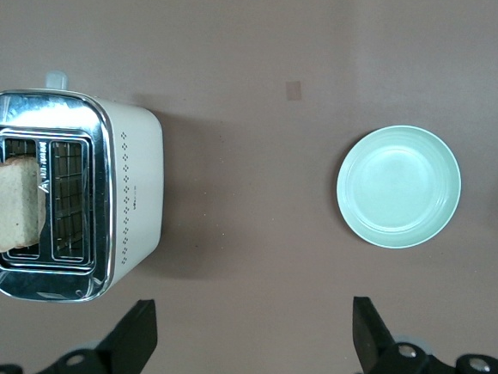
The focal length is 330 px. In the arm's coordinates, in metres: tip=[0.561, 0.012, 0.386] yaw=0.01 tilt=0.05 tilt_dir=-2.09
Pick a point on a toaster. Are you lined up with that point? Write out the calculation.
Toaster: at (129, 199)
Spot straight below the gripper: (277, 186)
Gap right in the picture ≈ -0.182 m
Gap up in the picture ≈ 0.010 m (as if seen from straight overhead; perspective puts the point's pixel below the landing spot)
Picture right, in the arm's axes = (cos(yaw), sin(yaw)) = (cos(0.01), sin(0.01)) = (1.000, 0.010)
Picture up, in the arm's axes = (-sin(yaw), cos(yaw)) = (-0.010, 1.000)
Move = gap right × picture right + gap up × picture up = -0.182 × (1.000, 0.010) + 0.010 × (-0.010, 1.000) = (-0.182, 0.008) m
Target = tip + move = (0.561, 0.012) + (-0.182, 0.008) = (0.379, 0.020) m
Length of the move = √((-0.182)² + 0.008²) = 0.182 m
Lined up (within 0.02 m)? 0.182 ≥ 0.02, so no
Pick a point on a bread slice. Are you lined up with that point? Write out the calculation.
Bread slice: at (20, 204)
Spot straight below the gripper: (277, 186)
Gap right in the picture ≈ -0.286 m
Gap up in the picture ≈ 0.014 m (as if seen from straight overhead; perspective puts the point's pixel below the landing spot)
Picture right, in the arm's axes = (cos(yaw), sin(yaw)) = (cos(0.01), sin(0.01)) = (1.000, 0.010)
Picture up, in the arm's axes = (-sin(yaw), cos(yaw)) = (-0.010, 1.000)
Move = gap right × picture right + gap up × picture up = -0.286 × (1.000, 0.010) + 0.014 × (-0.010, 1.000) = (-0.286, 0.011) m
Target = tip + move = (0.561, 0.012) + (-0.286, 0.011) = (0.275, 0.023) m
Length of the move = √((-0.286)² + 0.011²) = 0.286 m
Lined up (within 0.02 m)? 0.286 ≥ 0.02, so no
